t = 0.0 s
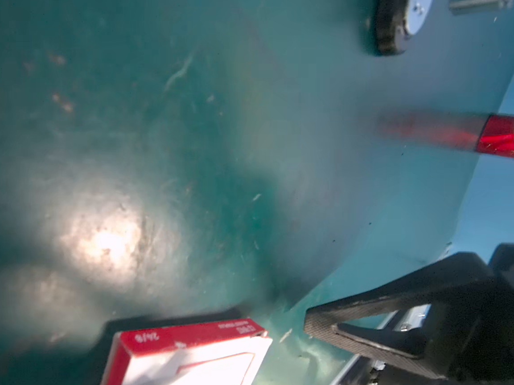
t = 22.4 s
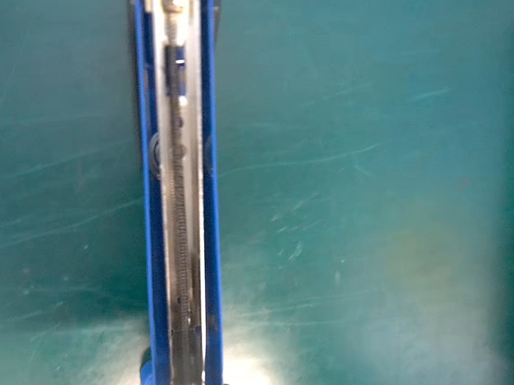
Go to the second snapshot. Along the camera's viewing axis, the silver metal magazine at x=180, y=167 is 0.096 meters out.
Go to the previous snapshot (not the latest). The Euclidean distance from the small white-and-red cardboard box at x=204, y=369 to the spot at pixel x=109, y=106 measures 0.086 meters.
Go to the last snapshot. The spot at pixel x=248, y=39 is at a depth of 0.123 meters.
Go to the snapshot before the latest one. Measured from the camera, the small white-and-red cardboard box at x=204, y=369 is 0.099 meters away.
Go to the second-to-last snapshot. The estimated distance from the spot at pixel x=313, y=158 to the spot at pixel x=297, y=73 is 0.038 meters.
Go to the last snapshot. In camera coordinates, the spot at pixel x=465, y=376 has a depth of 0.167 meters.
